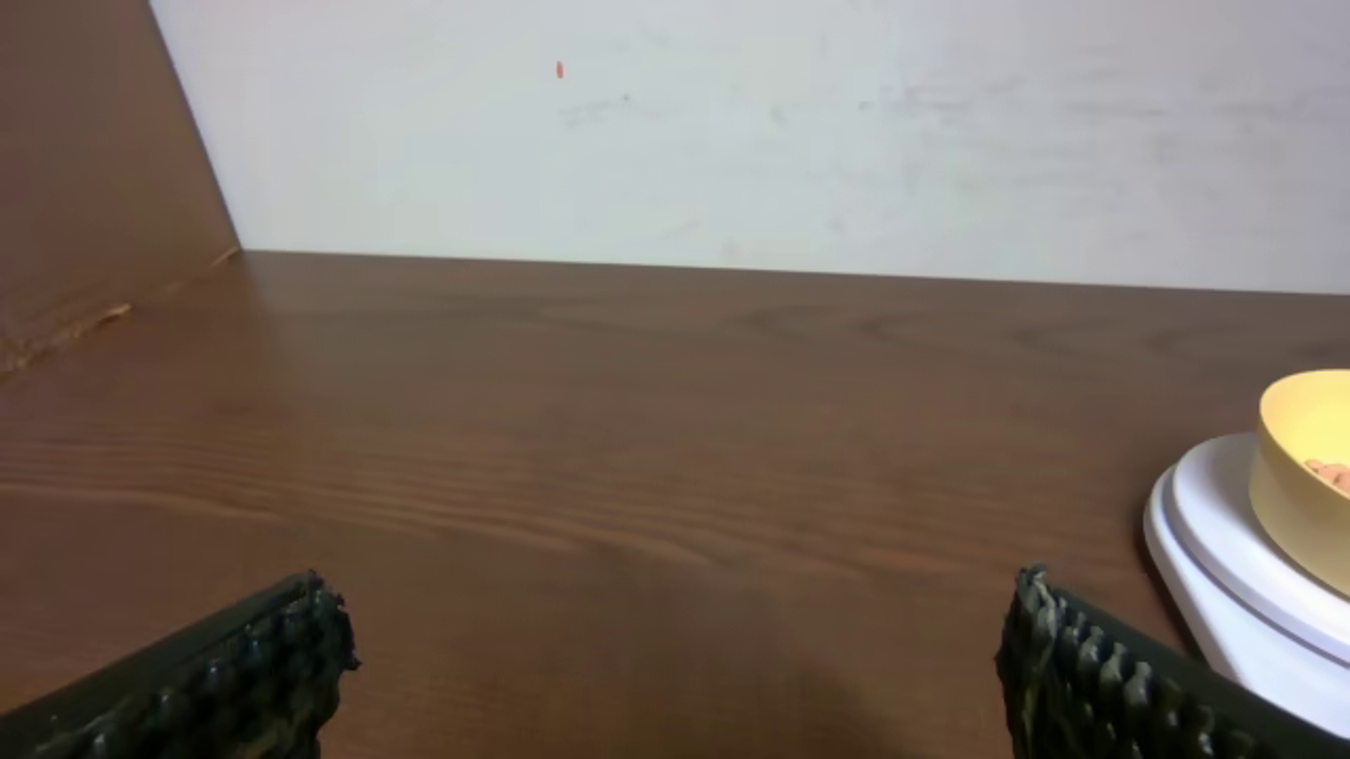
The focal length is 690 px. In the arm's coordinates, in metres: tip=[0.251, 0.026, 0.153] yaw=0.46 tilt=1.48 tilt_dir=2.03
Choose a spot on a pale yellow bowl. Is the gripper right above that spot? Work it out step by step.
Pale yellow bowl: at (1300, 504)
Spot straight below the gripper: below the image
Offset right in the image ≈ 0.232 m
Offset up in the image ≈ 0.132 m
Image right, in the arm's axes = (cos(yaw), sin(yaw)) = (cos(0.46), sin(0.46)) = (0.896, 0.444)
Image up, in the arm's axes = (-sin(yaw), cos(yaw)) = (-0.444, 0.896)
Move = offset right · image right + offset up · image up = 0.232 · (0.896, 0.444) + 0.132 · (-0.444, 0.896) = (0.149, 0.221) m
Target = tip + move = (0.251, 0.026) + (0.149, 0.221) = (0.400, 0.247) m
Distance to move = √(0.149² + 0.221²) = 0.267 m
Lined up (within 0.02 m)? 0.267 ≥ 0.02, so no
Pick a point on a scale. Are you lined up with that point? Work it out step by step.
Scale: at (1268, 618)
Spot straight below the gripper: below the image
Offset right in the image ≈ 0.220 m
Offset up in the image ≈ 0.110 m
Image right, in the arm's axes = (cos(yaw), sin(yaw)) = (cos(0.46), sin(0.46)) = (0.896, 0.444)
Image up, in the arm's axes = (-sin(yaw), cos(yaw)) = (-0.444, 0.896)
Move = offset right · image right + offset up · image up = 0.220 · (0.896, 0.444) + 0.110 · (-0.444, 0.896) = (0.148, 0.196) m
Target = tip + move = (0.251, 0.026) + (0.148, 0.196) = (0.399, 0.222) m
Distance to move = √(0.148² + 0.196²) = 0.246 m
Lined up (within 0.02 m)? 0.246 ≥ 0.02, so no
